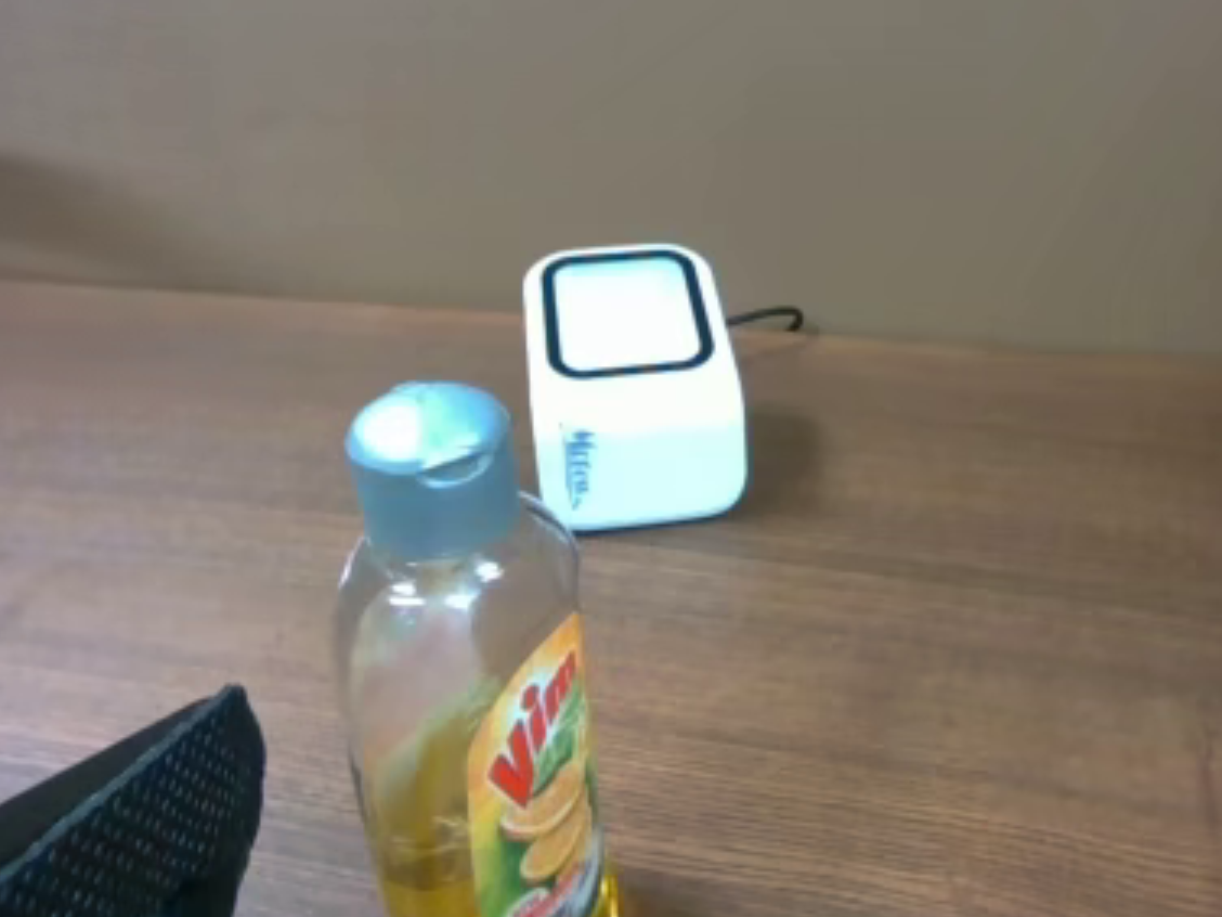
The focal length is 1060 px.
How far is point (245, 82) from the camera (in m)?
0.65
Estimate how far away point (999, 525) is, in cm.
45.6
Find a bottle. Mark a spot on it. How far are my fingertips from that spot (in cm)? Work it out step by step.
Where the fingertips would meet: at (767, 752), depth: about 9.5 cm
Bottle: at (459, 642), depth: about 20.8 cm
Forward = object depth - fingertip depth = 20.8 - 9.5 = 11.3 cm
Right of the fingertips: about -6.1 cm
Down from the fingertips: about 2.0 cm
Distance = sqrt(forward^2 + right^2 + down^2) = sqrt(11.3^2 + (-6.1)^2 + 2.0^2) = 13.0 cm
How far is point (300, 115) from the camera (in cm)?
64.8
